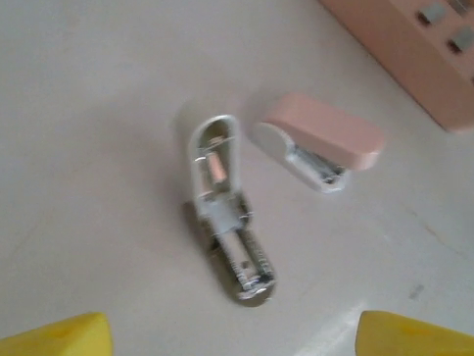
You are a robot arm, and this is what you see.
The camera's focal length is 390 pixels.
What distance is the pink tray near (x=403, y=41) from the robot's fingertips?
22.7 cm.
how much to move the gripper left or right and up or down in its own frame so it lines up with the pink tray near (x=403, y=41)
Right 11.0 cm / up 5.0 cm.
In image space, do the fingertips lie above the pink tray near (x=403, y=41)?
No.
